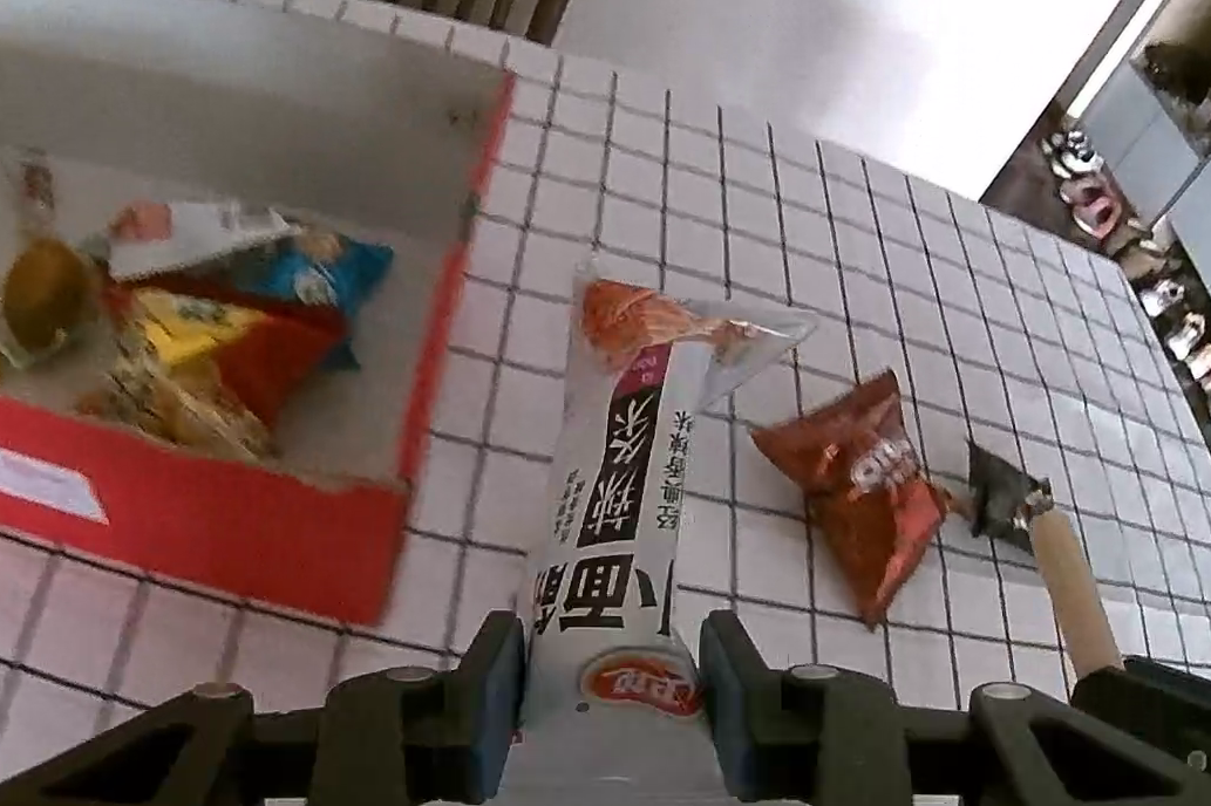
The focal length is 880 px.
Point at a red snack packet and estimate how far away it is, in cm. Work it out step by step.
Position in the image: (851, 458)
Edge pixels: (824, 407), (918, 563)
Size in the image = sqrt((918 - 824)^2 + (563 - 407)^2) = 182 px
Physical size ≈ 8.1 cm
Distance from the camera = focal length * physical size / size in the image = 880 * 8.1 / 182 = 39.2 cm
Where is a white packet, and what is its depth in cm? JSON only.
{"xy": [635, 723], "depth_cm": 12.0}
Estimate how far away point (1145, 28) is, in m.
2.348
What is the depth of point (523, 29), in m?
1.040
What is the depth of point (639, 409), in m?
0.158
